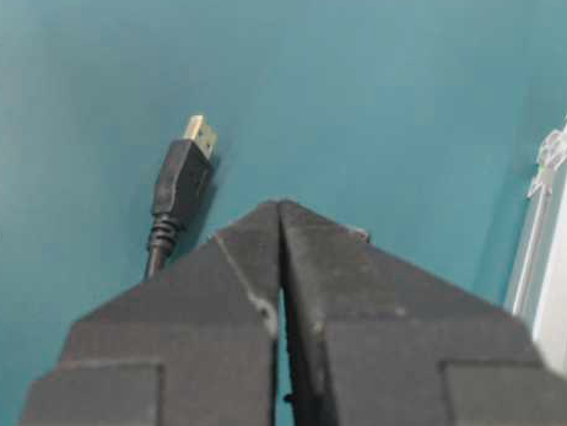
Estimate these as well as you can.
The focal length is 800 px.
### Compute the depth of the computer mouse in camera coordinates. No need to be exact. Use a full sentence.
This image doesn't seem to have a computer mouse in it.

### Determine whether the spot at pixel (42, 228) or the spot at pixel (327, 108) is closer to the camera. Use a full sentence.
In the comparison between the spot at pixel (42, 228) and the spot at pixel (327, 108), the closer to the camera is the spot at pixel (42, 228).

